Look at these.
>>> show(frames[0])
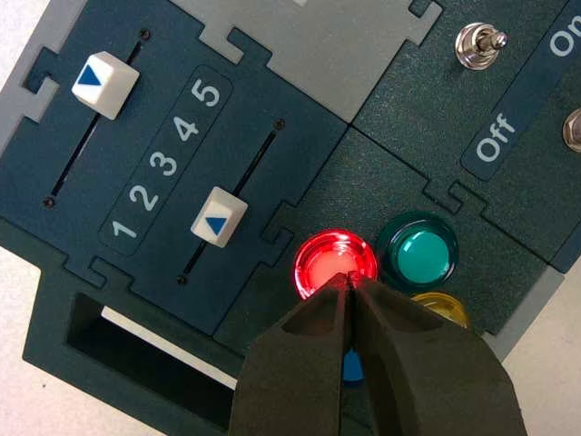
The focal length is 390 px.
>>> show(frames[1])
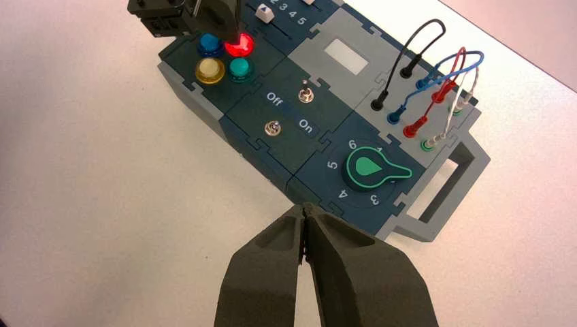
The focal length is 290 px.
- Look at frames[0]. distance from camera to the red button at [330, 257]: 14.8 cm.
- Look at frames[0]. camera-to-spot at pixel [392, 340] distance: 8.3 cm.
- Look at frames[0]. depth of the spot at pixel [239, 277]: 15.5 cm.
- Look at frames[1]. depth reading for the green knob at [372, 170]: 27.9 cm.
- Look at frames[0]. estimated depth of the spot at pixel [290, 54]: 14.3 cm.
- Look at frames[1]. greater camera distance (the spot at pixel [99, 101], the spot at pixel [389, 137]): The spot at pixel [99, 101].
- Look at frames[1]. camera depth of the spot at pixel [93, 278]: 34.6 cm.
